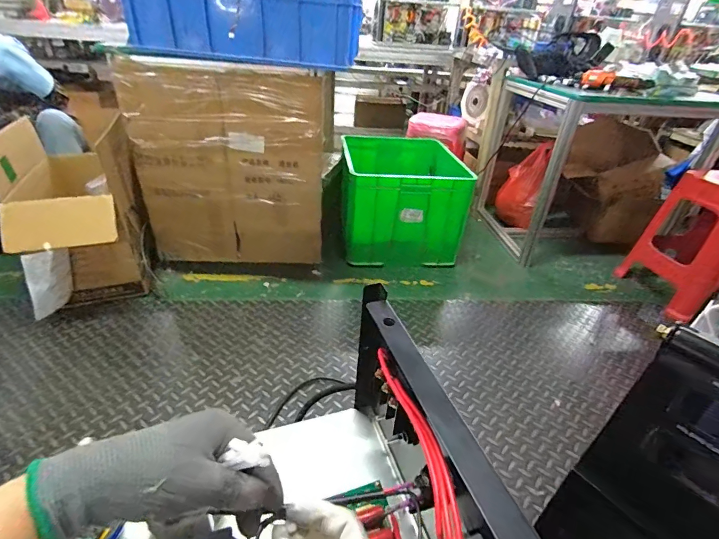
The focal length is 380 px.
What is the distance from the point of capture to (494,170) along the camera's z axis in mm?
2115

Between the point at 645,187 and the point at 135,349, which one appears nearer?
the point at 135,349

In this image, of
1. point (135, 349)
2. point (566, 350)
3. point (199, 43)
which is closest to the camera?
point (199, 43)

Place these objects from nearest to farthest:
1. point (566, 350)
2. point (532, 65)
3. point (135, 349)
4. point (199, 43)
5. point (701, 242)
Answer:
point (199, 43)
point (135, 349)
point (566, 350)
point (701, 242)
point (532, 65)

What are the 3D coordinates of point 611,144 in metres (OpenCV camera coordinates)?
(1.263, -0.631, 1.890)

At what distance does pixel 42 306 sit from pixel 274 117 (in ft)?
2.931

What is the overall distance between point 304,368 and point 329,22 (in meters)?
0.913

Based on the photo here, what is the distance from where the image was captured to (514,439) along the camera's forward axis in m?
0.941

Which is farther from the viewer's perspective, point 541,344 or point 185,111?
point 541,344

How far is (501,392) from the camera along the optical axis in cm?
106.4

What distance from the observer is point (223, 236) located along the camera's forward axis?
4.628ft

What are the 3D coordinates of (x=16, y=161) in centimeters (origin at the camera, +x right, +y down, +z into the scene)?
(-106.6, -33.7, 117.0)

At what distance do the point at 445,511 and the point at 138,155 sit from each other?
134.7cm

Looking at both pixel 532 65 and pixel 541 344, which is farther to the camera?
pixel 532 65

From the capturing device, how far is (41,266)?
1.050m

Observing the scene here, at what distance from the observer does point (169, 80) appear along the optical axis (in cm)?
109.1

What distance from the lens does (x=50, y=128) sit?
150.6 cm

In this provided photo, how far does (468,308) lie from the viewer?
1.389 metres

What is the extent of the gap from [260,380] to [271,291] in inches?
16.27

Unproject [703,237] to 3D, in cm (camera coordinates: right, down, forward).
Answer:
(128.0, -11.8, 140.2)

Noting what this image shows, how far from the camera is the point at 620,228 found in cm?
179.4

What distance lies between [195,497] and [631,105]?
1719mm

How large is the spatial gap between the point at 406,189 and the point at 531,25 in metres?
1.173
